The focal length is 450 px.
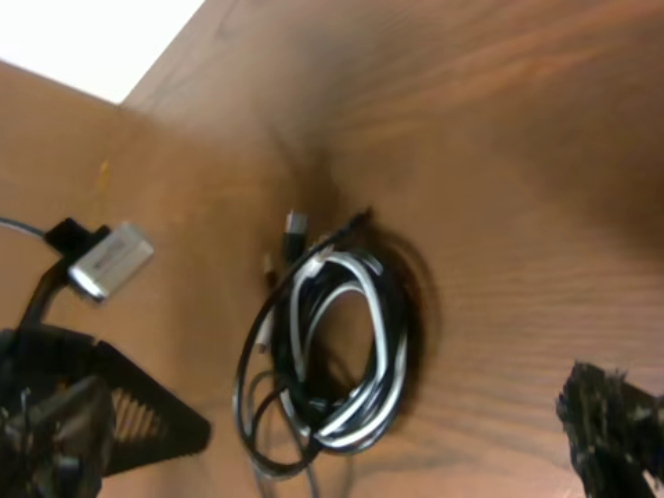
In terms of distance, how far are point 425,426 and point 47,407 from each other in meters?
0.183

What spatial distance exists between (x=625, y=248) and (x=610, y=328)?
0.101 ft

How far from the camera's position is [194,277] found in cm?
46.6

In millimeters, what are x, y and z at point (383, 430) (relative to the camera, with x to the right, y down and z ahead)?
(25, 89, 220)

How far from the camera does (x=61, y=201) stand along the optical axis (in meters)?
0.900

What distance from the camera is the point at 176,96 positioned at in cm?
64.4

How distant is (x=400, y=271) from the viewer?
252mm

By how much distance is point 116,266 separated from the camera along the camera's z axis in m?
0.227

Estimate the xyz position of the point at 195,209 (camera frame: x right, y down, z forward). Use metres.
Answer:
(-0.153, -0.044, 0.500)

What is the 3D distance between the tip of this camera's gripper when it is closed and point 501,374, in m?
0.127

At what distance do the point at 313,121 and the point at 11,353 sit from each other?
0.250 metres

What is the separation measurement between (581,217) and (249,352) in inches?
9.53

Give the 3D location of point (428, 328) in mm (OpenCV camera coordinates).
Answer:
(49, 41, 230)

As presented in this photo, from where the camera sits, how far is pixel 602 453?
0.270ft

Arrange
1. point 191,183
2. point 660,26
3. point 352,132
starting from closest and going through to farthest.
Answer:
point 660,26 < point 352,132 < point 191,183

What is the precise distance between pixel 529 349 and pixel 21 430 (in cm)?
17.9

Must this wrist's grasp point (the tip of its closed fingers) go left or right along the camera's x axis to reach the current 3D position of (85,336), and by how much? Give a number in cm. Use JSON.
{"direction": "left", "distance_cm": 11.5}

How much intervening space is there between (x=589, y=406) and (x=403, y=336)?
0.140 metres

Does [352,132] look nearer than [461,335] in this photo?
No

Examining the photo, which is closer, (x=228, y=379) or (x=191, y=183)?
(x=228, y=379)

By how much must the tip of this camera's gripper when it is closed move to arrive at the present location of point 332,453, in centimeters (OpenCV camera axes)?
(0.2, 7.4, 14.4)

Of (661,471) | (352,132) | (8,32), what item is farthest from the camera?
(8,32)

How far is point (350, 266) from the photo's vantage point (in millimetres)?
244

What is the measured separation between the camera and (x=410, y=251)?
0.820 feet

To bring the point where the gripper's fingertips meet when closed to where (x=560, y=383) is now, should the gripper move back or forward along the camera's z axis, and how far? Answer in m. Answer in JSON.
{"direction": "forward", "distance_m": 0.082}

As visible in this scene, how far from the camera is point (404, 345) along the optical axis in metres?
0.223

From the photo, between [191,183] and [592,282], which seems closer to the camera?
[592,282]
